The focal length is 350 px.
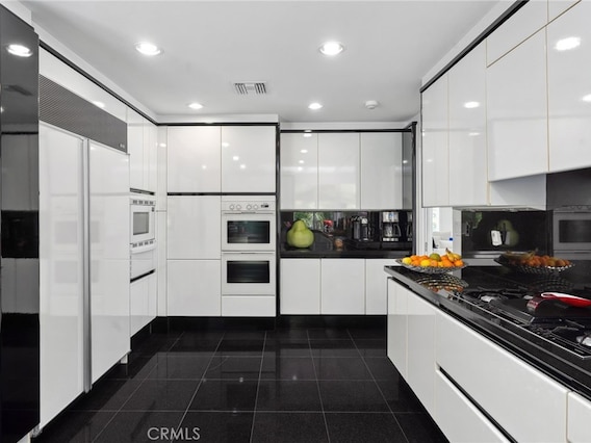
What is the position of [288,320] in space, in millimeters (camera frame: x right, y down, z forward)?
(-84, 1172, 4164)

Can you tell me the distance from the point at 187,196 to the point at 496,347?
11.1 ft

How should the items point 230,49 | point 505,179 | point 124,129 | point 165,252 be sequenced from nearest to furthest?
point 505,179 → point 230,49 → point 124,129 → point 165,252

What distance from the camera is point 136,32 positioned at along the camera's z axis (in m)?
2.15

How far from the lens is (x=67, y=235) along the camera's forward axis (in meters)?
2.06

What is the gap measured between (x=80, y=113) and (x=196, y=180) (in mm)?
1681

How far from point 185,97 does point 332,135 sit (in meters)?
1.81

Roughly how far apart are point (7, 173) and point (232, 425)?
73.5 inches

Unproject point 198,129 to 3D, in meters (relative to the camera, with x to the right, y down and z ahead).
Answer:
(-1.12, -1.05, 4.01)

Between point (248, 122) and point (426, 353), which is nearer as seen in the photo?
point (426, 353)

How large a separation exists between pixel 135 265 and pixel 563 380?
3279mm

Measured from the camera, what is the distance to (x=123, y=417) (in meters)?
2.26

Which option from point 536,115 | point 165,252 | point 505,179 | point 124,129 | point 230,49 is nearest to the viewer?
point 536,115

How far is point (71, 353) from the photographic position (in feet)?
6.88

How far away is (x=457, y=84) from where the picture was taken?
233 cm

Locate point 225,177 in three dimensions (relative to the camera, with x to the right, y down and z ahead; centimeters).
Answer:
(-80, -50, 400)

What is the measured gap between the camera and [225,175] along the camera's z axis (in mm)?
4001

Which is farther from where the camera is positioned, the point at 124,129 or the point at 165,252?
the point at 165,252

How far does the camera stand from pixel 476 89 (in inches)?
83.3

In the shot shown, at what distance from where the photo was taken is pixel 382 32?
220 cm

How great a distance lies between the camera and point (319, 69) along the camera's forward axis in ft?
8.99

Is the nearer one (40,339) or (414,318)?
(40,339)

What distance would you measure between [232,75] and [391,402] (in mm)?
2744
